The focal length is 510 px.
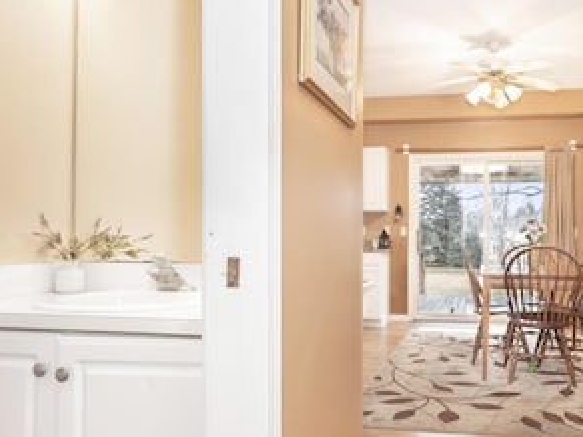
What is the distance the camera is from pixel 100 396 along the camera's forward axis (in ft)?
4.21

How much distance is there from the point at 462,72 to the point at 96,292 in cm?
463

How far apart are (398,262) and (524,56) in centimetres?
287

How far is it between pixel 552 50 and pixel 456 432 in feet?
12.7

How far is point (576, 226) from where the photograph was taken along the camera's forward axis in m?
5.72

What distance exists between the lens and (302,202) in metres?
1.20

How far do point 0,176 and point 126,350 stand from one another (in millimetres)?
852

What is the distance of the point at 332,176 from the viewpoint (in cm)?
144

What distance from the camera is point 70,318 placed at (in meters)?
1.33

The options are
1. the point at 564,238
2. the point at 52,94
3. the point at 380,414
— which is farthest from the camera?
the point at 564,238

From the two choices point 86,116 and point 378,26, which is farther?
point 378,26

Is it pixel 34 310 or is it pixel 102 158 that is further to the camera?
pixel 102 158

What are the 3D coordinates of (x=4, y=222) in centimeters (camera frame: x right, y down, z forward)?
(-86, 3, 183)

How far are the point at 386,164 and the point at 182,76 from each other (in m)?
4.65

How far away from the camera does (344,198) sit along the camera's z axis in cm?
156

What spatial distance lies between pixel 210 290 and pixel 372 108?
570cm

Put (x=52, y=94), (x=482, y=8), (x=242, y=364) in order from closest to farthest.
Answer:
(x=242, y=364) < (x=52, y=94) < (x=482, y=8)

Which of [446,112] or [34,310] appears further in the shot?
[446,112]

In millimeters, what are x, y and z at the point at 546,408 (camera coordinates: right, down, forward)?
(1499, 1116, 2709)

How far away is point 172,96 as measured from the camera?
6.44 feet

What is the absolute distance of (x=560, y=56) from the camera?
15.7ft

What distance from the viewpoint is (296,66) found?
1173mm

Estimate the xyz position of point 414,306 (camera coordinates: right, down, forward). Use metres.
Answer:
(1.62, 1.14, 6.38)
